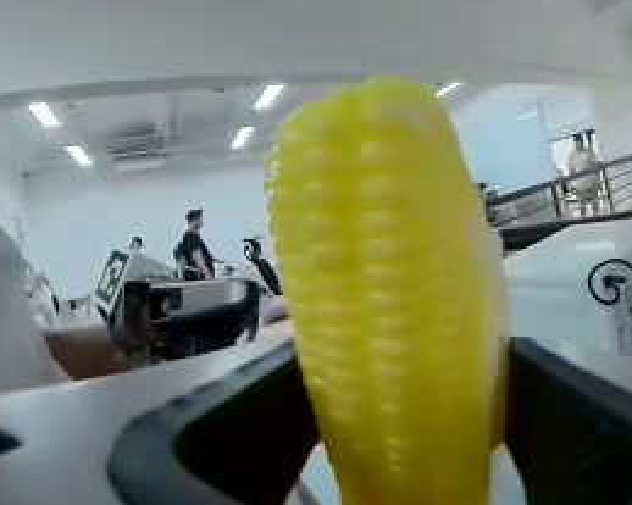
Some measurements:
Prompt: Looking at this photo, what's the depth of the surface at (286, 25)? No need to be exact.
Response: 85 inches

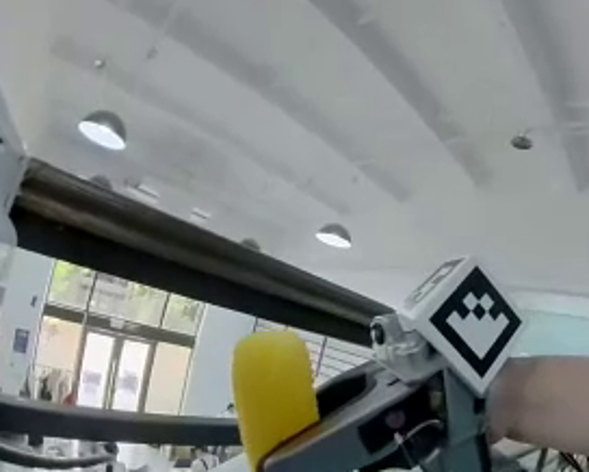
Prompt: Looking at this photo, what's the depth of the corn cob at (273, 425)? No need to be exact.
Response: 7 inches

